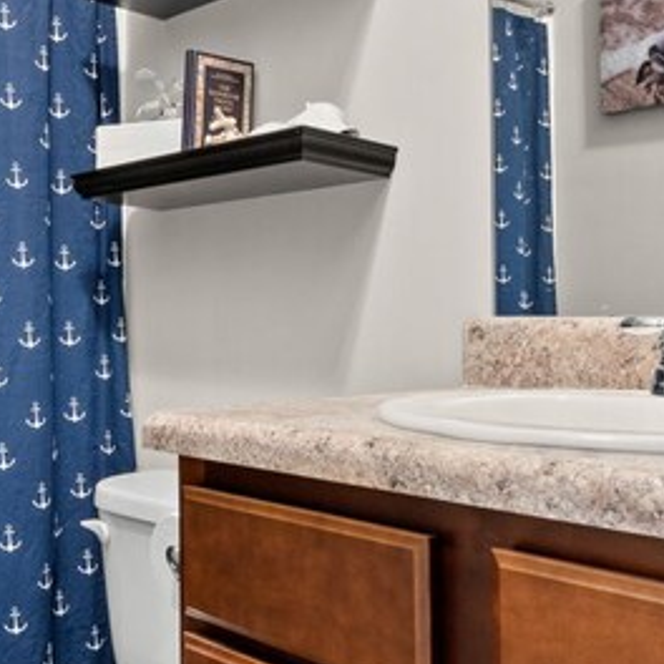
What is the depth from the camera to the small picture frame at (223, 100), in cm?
174.7
